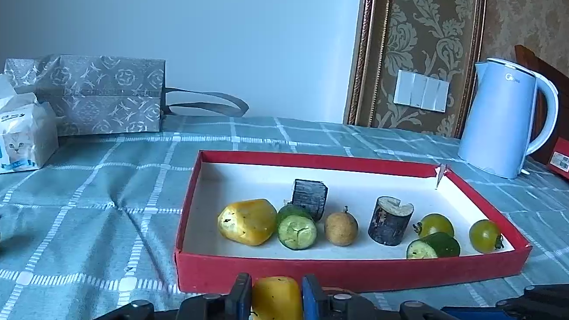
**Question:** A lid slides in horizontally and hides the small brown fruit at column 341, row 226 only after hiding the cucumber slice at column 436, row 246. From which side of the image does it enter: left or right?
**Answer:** Right

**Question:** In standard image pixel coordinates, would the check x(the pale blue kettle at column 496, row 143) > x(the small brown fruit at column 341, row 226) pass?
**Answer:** Yes

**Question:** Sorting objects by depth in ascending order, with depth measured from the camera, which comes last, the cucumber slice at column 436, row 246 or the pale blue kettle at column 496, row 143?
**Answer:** The pale blue kettle

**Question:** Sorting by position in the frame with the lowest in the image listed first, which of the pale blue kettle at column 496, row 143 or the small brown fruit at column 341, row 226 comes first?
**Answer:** The small brown fruit

